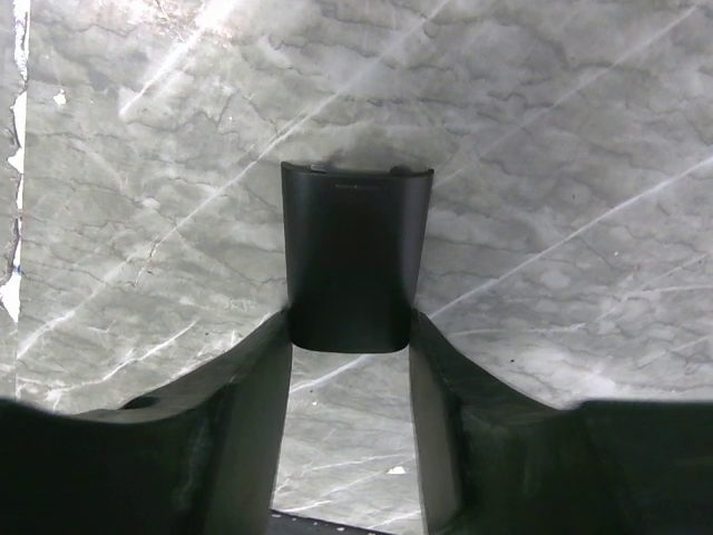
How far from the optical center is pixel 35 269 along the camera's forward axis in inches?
5.37

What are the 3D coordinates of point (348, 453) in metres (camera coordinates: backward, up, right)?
(-0.207, -0.089, -0.008)

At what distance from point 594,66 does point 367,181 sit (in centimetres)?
5.8

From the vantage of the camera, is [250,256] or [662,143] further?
[250,256]

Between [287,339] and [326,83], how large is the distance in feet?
0.24

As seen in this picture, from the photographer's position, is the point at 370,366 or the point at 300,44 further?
the point at 370,366

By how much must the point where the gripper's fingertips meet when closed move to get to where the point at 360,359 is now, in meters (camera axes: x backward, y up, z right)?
(-0.015, -0.017, 0.004)

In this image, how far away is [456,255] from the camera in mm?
133

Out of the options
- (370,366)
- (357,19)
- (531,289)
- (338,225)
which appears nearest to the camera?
(357,19)

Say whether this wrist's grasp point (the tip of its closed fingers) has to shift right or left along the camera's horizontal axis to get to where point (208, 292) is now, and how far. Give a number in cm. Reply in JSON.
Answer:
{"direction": "left", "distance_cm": 4.5}

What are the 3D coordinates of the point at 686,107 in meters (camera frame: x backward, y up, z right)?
(-0.105, 0.038, 0.078)

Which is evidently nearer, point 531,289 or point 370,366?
point 531,289

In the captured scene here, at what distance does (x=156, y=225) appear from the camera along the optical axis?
4.97 inches

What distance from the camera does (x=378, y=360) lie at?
0.17 m

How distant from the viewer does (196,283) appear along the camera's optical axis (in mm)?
140

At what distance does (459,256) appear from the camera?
0.438 ft

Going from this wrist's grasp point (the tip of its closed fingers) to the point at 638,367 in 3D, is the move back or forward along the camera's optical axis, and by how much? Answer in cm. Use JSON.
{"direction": "forward", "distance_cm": 1.9}

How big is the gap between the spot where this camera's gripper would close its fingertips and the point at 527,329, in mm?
63

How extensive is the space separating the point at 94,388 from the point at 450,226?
0.510 ft

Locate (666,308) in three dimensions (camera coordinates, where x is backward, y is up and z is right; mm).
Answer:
(-148, -15, 103)

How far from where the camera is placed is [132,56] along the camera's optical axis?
0.10 metres

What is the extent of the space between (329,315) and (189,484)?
0.08 m

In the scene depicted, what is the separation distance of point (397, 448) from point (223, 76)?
0.569 ft

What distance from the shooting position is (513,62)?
9.9 centimetres

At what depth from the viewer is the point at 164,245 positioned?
0.13 m

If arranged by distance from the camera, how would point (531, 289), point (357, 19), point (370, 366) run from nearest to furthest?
point (357, 19)
point (531, 289)
point (370, 366)

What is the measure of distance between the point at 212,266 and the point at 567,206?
107mm
